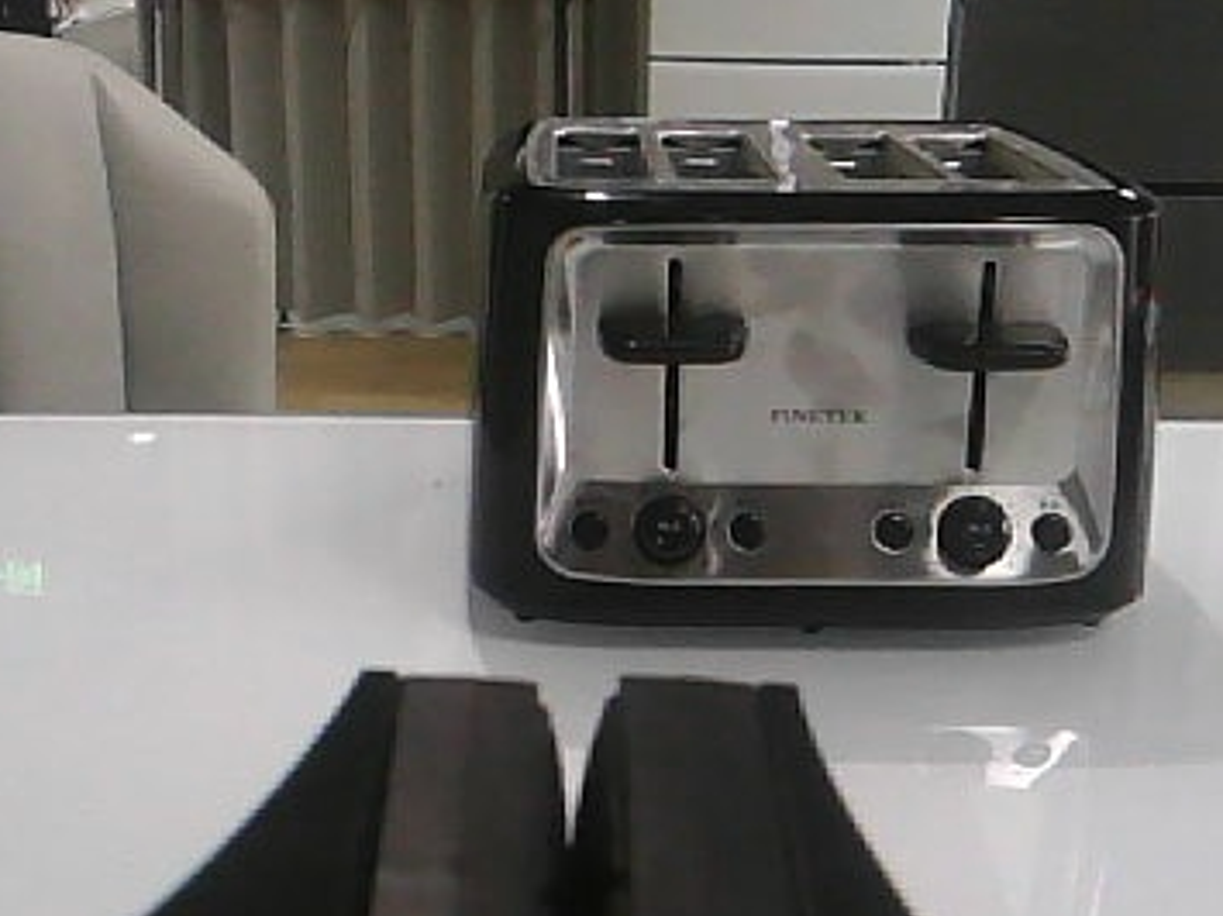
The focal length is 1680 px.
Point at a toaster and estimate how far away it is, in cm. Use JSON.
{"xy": [814, 373], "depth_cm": 62.9}
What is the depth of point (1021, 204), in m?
0.617
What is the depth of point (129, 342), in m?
1.627
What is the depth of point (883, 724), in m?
0.591
